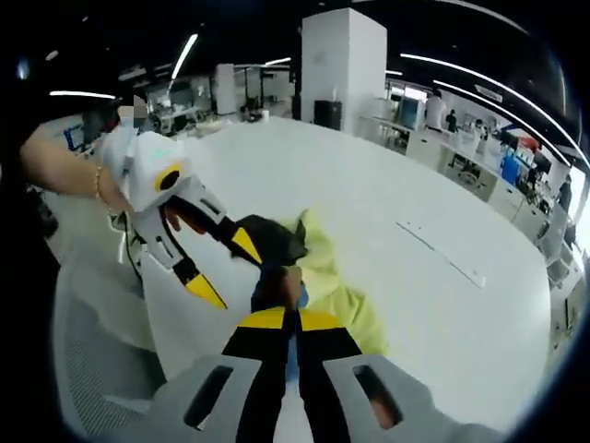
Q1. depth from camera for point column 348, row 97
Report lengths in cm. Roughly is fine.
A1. 225 cm

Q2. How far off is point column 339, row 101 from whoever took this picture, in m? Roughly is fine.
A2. 2.36 m

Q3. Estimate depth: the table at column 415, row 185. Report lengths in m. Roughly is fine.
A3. 0.62 m

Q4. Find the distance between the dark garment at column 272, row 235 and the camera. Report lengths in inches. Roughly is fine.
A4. 13 in

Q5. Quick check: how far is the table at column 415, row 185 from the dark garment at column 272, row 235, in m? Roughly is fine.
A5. 0.60 m

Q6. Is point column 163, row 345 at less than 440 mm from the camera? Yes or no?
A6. yes

